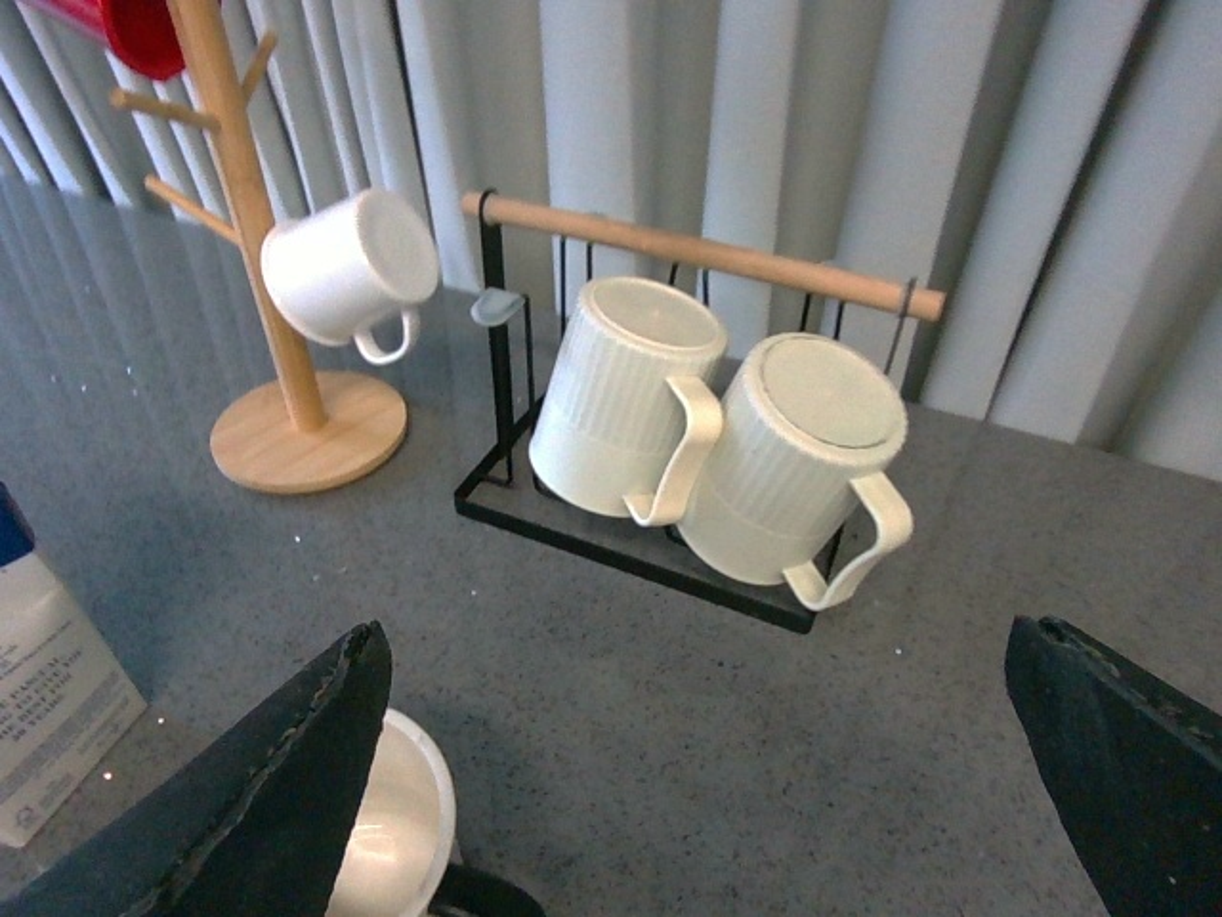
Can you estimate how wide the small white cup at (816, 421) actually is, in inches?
approximately 3.2 in
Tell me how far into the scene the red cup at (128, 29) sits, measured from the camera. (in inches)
approximately 14.8 in
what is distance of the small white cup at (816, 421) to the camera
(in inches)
approximately 12.4 in
